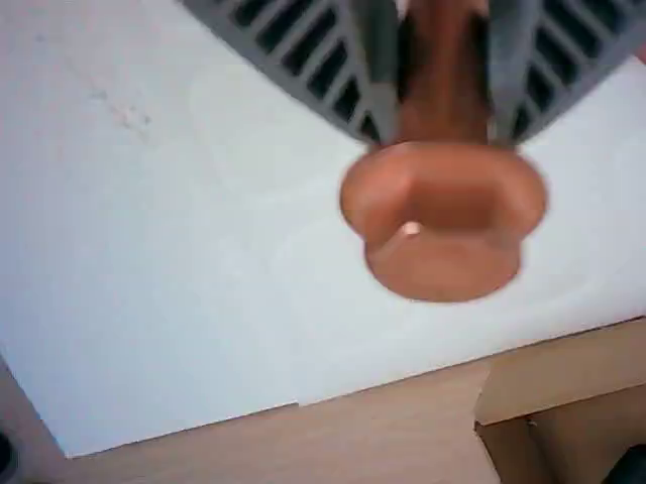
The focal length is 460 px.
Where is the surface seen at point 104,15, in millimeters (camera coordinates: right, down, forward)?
(-118, -126, 262)

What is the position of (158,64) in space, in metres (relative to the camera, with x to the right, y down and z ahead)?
(-0.090, -0.102, 0.272)

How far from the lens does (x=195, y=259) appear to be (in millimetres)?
295

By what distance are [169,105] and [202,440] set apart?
0.199 meters

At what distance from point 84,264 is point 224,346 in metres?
0.097

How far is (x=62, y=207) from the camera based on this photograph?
0.282 m

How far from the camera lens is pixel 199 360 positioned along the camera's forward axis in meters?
0.277

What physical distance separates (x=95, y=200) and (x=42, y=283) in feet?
0.191

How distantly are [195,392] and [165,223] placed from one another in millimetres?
107

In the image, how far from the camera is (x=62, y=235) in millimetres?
278

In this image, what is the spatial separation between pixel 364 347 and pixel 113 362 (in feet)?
0.508

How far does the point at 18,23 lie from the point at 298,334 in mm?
249

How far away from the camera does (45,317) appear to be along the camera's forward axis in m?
0.262

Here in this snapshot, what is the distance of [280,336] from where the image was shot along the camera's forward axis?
29.5cm

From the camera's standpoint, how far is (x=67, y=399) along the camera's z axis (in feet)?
0.825

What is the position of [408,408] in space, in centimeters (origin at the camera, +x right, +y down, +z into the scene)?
(6.3, 11.3, 30.2)

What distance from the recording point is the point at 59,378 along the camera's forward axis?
25.4 cm

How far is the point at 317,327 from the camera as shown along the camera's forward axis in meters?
0.303
